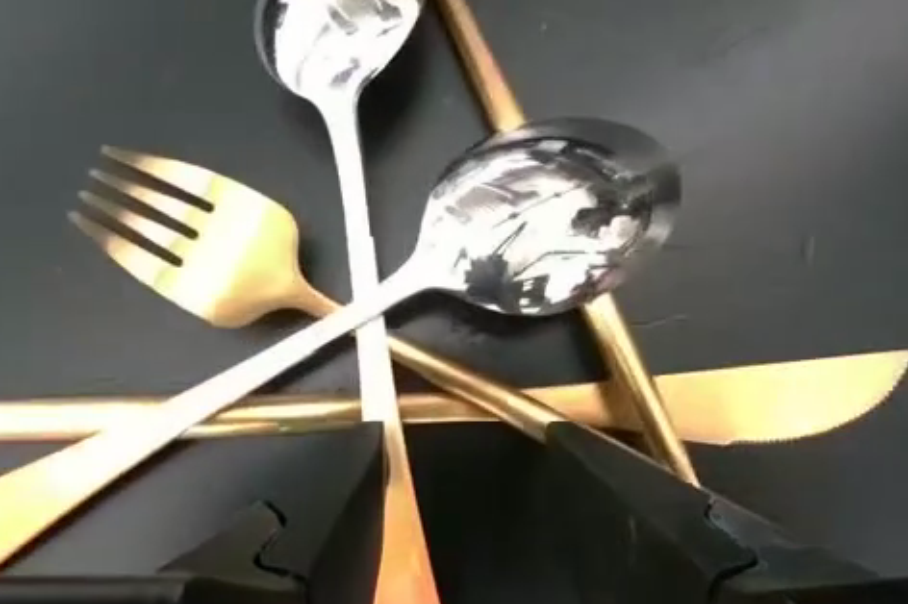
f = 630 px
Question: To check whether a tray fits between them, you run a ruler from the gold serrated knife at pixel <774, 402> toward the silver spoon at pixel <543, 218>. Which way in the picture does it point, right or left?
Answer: left

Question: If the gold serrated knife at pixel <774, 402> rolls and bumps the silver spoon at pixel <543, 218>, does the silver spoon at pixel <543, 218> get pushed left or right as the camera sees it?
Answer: left

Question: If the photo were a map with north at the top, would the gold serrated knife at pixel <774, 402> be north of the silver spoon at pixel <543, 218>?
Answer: no

